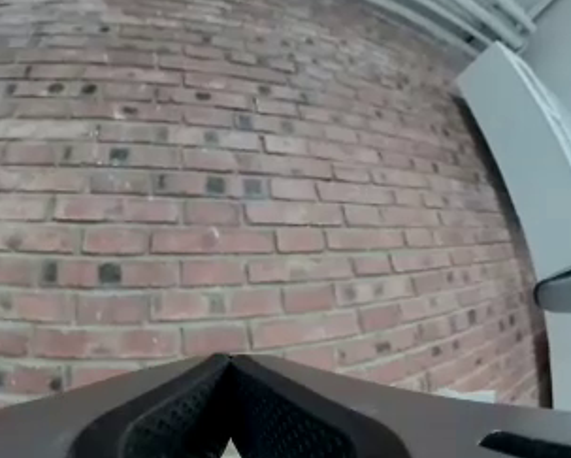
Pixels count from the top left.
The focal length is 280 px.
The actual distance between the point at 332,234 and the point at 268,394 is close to 56.1 centimeters.
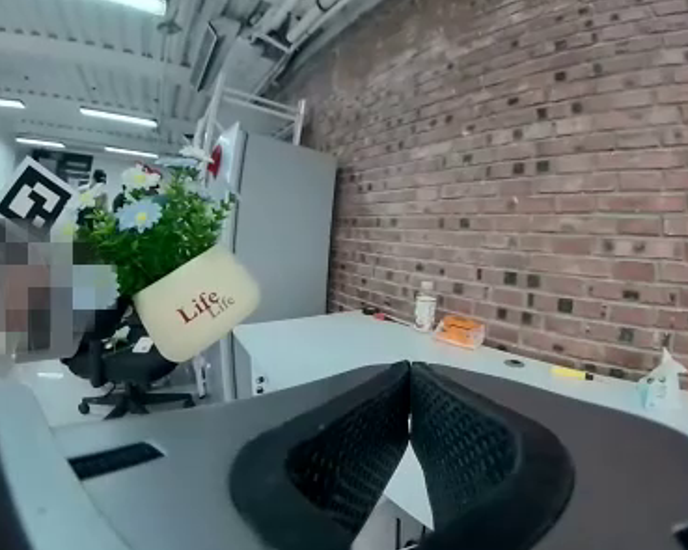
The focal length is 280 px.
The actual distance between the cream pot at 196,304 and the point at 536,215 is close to 83.1 centimeters.
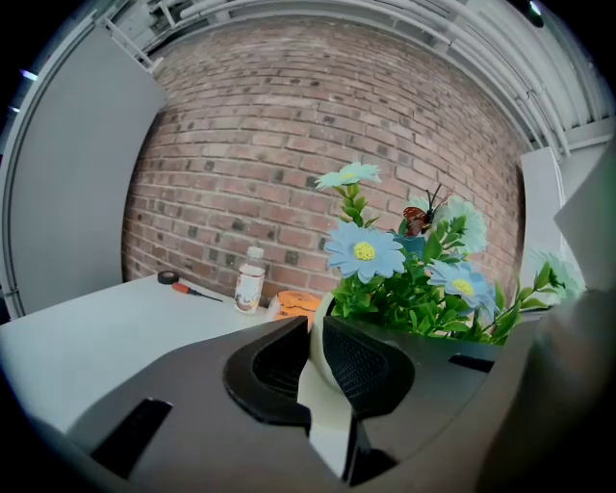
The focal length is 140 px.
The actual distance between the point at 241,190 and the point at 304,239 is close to 24.9 centimeters.
